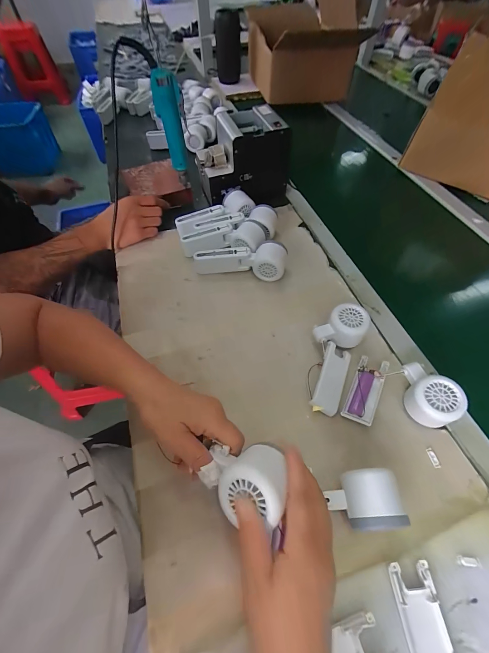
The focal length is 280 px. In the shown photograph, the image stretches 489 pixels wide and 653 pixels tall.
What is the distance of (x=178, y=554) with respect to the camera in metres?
0.303

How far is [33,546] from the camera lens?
18.1cm

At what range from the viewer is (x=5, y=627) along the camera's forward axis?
149 mm

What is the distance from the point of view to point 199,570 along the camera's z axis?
0.966ft

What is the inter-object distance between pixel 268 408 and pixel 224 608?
0.683 ft

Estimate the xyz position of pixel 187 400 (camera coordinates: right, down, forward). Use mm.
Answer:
(-57, 74, 280)

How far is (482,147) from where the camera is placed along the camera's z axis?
0.604 m

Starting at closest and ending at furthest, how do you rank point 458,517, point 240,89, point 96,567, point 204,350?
point 96,567, point 458,517, point 204,350, point 240,89

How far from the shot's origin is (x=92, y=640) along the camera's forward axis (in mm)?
174

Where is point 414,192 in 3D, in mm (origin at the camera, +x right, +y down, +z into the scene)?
(455, -358, 748)

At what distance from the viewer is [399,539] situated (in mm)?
305

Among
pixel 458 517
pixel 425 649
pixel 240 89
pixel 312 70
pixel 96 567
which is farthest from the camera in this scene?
pixel 240 89

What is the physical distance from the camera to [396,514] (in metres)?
0.272

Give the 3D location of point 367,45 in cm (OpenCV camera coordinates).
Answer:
(48.4, -110.8, 110.1)

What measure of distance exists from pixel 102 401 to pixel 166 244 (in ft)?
2.305

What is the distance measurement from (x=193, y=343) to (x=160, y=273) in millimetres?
175

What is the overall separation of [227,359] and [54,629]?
1.050 ft

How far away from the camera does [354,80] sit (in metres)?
1.128

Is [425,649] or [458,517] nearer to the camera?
[425,649]

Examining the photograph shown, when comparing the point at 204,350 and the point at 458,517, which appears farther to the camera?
the point at 204,350

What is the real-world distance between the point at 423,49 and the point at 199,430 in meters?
1.755

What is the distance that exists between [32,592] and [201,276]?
1.486 ft

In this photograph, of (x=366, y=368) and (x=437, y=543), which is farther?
(x=366, y=368)
